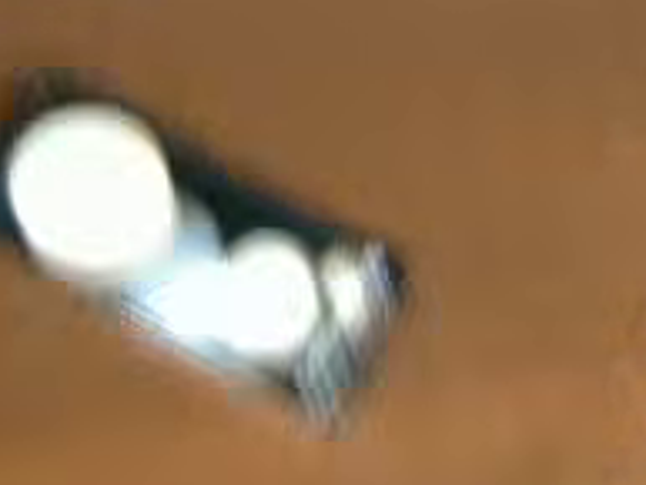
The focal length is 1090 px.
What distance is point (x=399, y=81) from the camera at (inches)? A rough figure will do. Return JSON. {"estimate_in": 17}
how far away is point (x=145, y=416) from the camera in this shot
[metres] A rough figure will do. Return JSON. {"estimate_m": 0.38}
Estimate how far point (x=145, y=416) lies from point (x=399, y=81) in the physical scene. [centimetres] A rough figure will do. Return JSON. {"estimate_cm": 17}
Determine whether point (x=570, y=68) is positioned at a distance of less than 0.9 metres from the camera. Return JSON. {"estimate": true}
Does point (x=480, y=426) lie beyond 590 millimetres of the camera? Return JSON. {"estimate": false}
